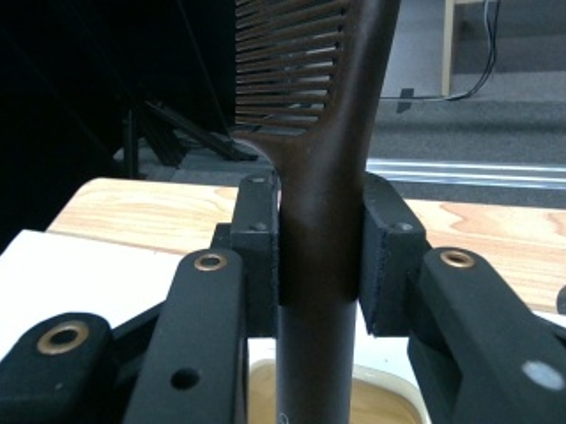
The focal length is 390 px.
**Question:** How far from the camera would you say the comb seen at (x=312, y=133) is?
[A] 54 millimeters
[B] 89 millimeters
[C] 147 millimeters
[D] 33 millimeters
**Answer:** [B]

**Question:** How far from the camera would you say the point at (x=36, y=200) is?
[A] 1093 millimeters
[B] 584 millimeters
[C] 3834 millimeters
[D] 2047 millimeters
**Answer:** [A]

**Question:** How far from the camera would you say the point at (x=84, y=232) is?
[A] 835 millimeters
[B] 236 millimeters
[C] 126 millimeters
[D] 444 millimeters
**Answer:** [D]

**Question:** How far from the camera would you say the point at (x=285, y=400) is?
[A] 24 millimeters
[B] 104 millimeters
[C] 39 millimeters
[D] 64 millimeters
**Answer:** [B]

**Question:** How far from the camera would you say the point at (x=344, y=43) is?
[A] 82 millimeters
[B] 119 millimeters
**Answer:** [A]

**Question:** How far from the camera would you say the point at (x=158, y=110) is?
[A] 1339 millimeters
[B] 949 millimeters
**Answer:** [A]

